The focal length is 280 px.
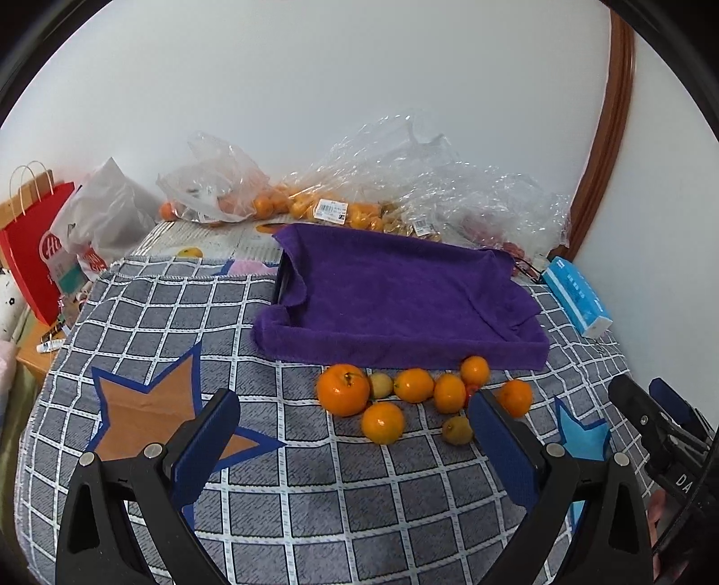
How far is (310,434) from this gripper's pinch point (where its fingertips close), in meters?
0.10

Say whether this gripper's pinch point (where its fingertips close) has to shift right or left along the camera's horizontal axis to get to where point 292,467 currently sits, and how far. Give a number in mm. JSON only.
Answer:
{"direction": "left", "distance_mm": 45}

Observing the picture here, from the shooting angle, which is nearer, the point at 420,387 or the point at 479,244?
the point at 420,387

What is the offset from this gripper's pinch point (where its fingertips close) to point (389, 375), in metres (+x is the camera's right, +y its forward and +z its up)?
(0.030, 0.106, -0.021)

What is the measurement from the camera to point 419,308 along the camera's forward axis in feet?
1.09

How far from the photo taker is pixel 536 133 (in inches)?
16.84

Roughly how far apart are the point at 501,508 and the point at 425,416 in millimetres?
114

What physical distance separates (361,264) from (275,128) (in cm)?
32.1

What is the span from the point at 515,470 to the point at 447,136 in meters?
0.57

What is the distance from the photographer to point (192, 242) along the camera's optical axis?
358mm

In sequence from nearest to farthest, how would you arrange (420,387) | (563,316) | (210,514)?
(210,514) < (420,387) < (563,316)

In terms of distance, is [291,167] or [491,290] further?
[291,167]

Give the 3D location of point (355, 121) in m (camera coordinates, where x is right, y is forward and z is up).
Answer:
(0.001, 0.424, 0.355)

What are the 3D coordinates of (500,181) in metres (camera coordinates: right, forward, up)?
(0.213, 0.331, 0.192)

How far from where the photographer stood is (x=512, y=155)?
469 mm

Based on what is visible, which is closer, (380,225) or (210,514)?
(210,514)

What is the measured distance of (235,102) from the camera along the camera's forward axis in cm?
36.6

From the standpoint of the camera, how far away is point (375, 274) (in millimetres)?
369

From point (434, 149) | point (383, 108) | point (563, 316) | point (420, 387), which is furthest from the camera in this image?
point (434, 149)

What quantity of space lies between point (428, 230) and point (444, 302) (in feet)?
0.54

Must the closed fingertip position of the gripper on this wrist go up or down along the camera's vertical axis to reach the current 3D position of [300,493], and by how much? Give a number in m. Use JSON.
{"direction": "down", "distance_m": 0.091}

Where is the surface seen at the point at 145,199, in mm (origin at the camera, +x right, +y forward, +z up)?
(-480, 457, 260)

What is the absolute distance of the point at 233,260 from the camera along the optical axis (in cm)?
34.0

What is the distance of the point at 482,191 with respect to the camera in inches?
15.25

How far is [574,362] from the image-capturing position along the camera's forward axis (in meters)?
0.31

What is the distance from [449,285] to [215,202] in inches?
14.32

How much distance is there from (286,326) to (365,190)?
1.064ft
